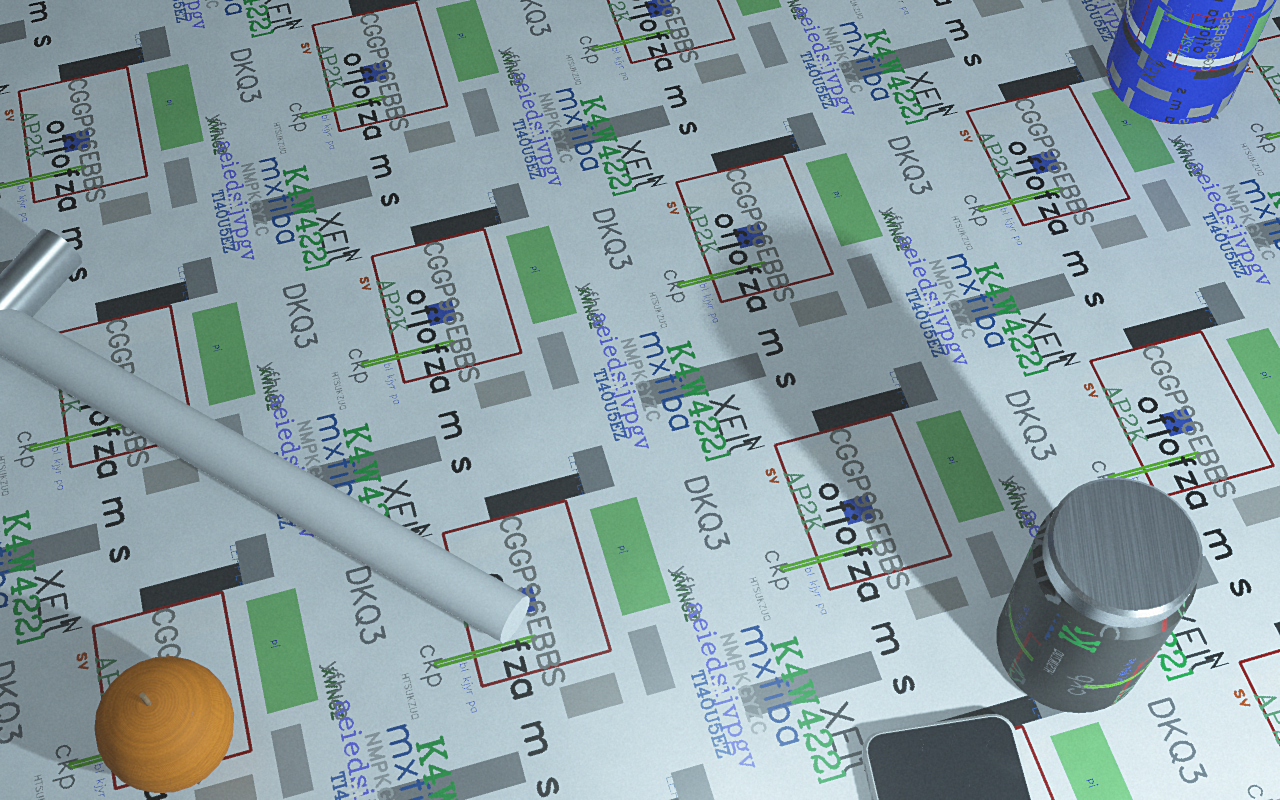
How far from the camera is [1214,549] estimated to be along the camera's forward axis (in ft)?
2.670

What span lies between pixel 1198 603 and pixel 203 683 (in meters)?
0.462

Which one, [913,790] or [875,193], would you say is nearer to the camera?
[913,790]

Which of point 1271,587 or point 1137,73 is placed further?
point 1137,73

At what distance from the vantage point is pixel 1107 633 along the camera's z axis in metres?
0.690

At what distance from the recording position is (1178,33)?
878mm

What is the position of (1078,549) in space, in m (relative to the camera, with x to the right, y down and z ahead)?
(0.179, 0.061, 0.688)

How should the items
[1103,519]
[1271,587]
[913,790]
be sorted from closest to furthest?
[1103,519] < [913,790] < [1271,587]

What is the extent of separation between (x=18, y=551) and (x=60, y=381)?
0.288 feet

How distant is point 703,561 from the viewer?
32.06 inches

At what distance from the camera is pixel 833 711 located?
2.547 feet

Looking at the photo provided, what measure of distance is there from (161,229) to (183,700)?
298 millimetres

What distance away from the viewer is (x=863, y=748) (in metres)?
0.760

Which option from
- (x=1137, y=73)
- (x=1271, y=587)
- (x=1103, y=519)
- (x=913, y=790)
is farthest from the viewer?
(x=1137, y=73)

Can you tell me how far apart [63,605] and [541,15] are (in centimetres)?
43.1

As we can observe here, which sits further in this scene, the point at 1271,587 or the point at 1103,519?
the point at 1271,587

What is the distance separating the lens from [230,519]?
82.9cm

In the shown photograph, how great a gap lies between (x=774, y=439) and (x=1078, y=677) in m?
0.196

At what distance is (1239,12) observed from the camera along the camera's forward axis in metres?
0.858

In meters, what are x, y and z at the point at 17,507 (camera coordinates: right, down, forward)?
(-0.309, 0.053, 0.834)

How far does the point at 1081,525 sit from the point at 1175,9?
32.1 cm

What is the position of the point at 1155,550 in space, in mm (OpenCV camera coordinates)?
(211, 62, 688)

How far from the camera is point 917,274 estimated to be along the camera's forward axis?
2.936 feet
